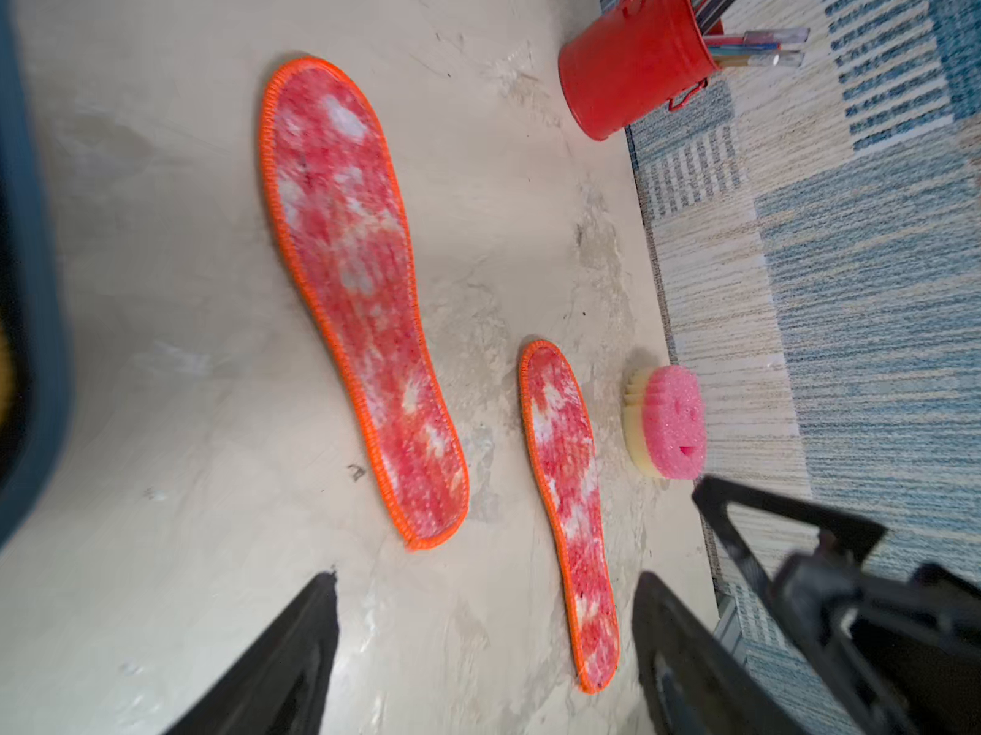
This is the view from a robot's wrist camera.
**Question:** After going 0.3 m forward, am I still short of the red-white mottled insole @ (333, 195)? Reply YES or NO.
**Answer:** NO

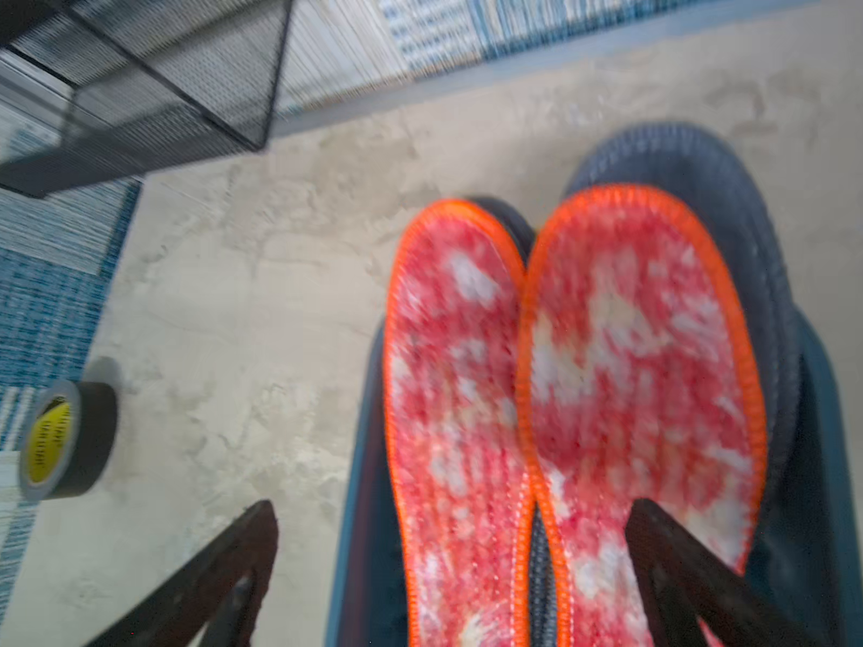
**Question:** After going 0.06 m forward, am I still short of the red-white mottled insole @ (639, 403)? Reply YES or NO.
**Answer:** NO

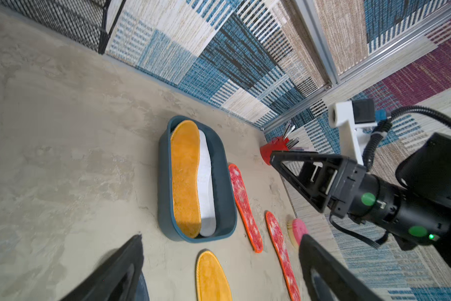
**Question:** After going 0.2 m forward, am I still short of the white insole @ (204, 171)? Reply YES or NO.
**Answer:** YES

